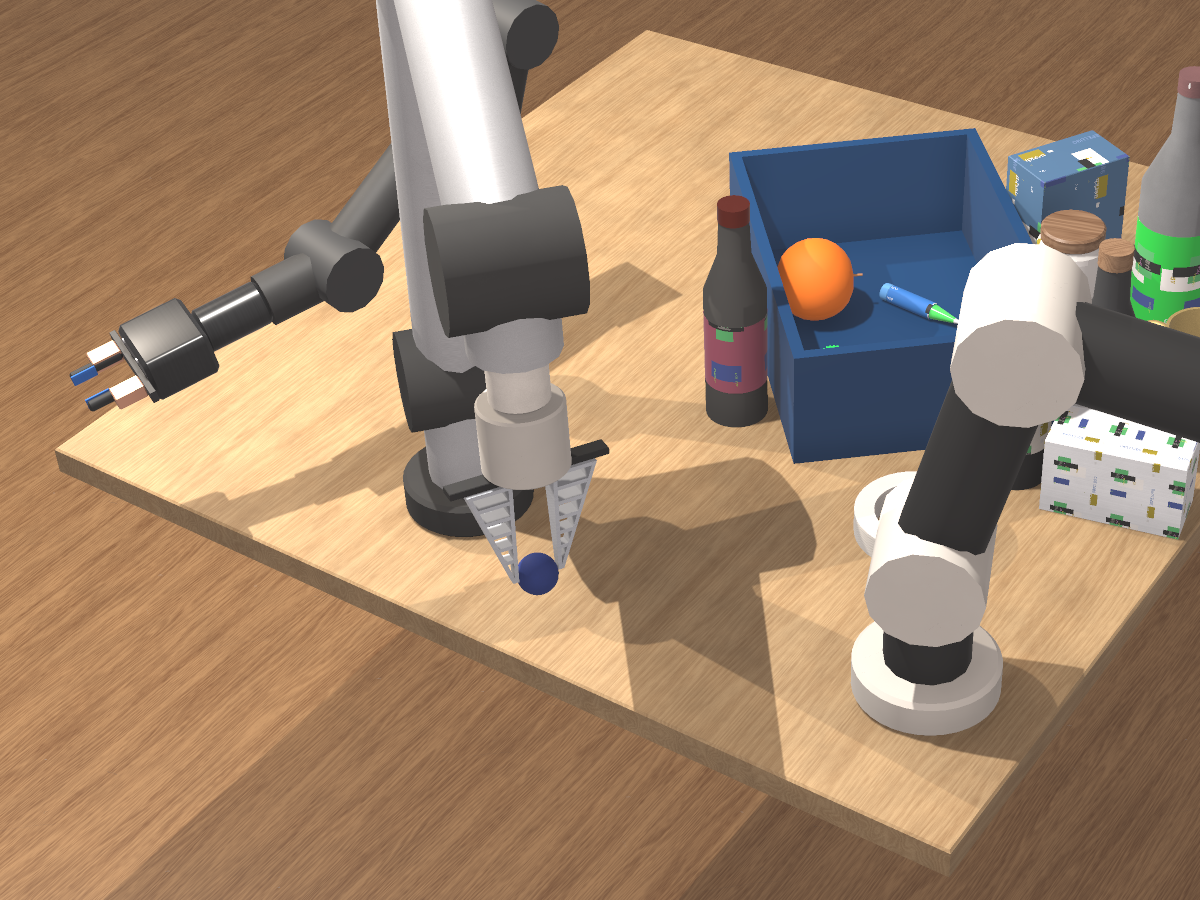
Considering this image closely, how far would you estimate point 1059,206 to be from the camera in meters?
2.219

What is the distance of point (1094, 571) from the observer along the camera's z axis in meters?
1.969

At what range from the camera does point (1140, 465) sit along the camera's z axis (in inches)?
77.42

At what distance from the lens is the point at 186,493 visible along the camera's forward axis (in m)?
2.123

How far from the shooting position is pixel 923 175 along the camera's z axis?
2.371 metres

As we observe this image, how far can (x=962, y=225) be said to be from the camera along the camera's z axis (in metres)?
2.412

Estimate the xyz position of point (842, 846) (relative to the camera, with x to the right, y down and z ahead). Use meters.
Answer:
(0.289, 0.473, 2.687)

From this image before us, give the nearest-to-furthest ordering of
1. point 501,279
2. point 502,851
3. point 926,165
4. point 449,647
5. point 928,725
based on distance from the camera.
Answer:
1. point 501,279
2. point 928,725
3. point 449,647
4. point 926,165
5. point 502,851

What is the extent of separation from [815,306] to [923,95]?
6.551 feet

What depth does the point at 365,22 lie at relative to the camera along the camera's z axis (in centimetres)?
449.9

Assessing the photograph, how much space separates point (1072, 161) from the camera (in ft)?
7.291

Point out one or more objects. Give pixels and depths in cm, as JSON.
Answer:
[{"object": "marker", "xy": [915, 303], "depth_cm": 228.4}, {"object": "bottle", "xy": [735, 323], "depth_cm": 209.0}]

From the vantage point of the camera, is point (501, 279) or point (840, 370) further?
point (840, 370)

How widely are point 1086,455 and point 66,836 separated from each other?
141.4 centimetres

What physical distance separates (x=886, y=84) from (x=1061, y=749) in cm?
174.1

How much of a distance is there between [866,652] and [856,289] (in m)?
0.592

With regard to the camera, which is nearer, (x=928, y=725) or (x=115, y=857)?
(x=928, y=725)

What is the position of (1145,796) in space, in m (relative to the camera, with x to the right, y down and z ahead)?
(0.660, 0.419, 2.727)
